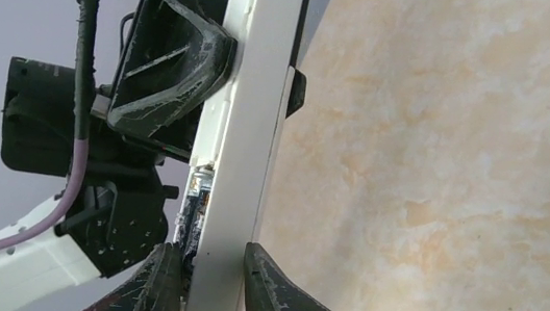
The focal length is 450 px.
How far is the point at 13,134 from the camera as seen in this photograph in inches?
10.45

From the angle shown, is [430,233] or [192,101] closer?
[192,101]

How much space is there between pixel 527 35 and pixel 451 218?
18.5 centimetres

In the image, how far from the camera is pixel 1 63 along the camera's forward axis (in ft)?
1.900

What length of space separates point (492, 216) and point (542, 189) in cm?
4.4

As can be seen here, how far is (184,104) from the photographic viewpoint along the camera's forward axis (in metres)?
0.175

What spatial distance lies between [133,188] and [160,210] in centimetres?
2.6

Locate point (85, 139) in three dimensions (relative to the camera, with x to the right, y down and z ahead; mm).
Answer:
(-116, -10, 265)

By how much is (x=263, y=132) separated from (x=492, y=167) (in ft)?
1.132

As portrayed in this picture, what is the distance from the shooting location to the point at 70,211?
307mm

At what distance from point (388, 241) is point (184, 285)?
1.258 feet

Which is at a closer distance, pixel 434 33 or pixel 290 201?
pixel 434 33

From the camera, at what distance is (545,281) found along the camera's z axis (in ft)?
1.185

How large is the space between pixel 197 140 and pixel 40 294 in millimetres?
236

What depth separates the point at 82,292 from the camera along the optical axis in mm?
693

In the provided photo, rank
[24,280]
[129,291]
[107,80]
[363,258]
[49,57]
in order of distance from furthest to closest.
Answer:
[107,80]
[49,57]
[363,258]
[24,280]
[129,291]

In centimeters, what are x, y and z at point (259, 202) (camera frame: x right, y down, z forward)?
(-0.5, 1.5, 14.5)

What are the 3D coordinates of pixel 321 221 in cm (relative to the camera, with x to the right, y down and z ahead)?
(5.7, 8.4, 57.7)

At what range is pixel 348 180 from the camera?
56.7 cm

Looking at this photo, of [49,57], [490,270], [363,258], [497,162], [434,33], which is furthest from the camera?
[49,57]

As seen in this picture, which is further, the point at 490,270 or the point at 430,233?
the point at 430,233

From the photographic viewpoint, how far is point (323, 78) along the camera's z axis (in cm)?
68.4

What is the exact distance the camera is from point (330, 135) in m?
0.624
